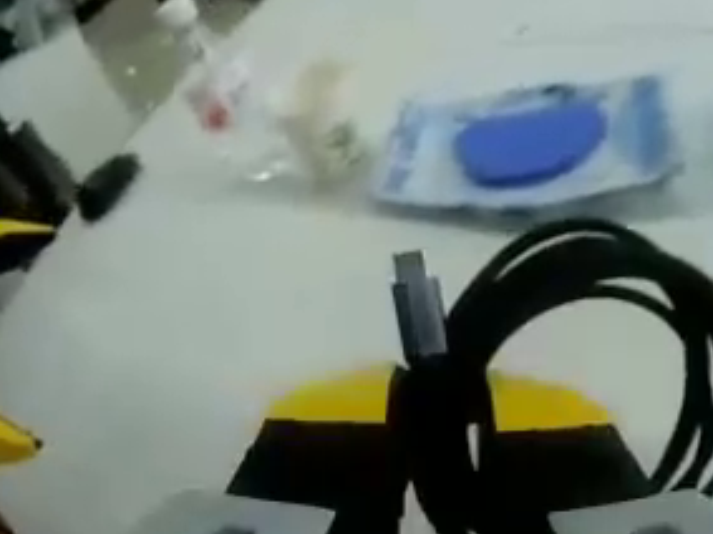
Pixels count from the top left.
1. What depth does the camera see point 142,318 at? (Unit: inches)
16.5
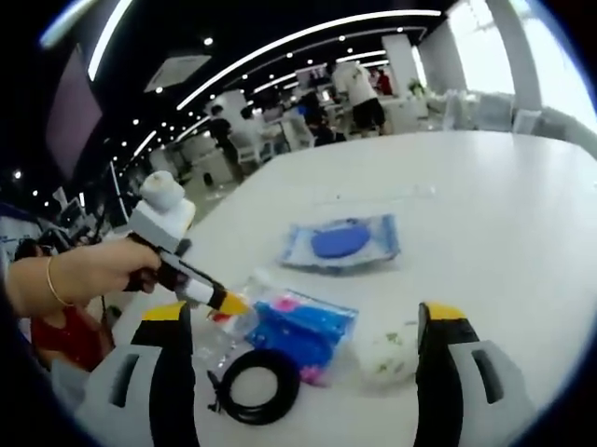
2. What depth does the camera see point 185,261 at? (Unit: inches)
18.5
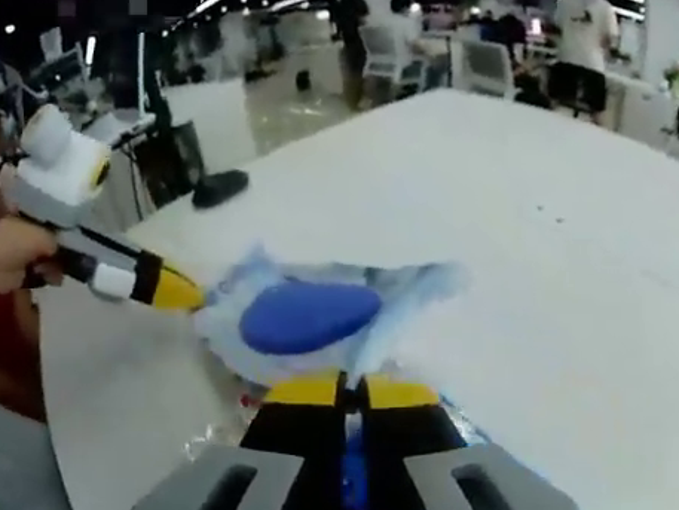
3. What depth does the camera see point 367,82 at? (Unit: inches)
110.3
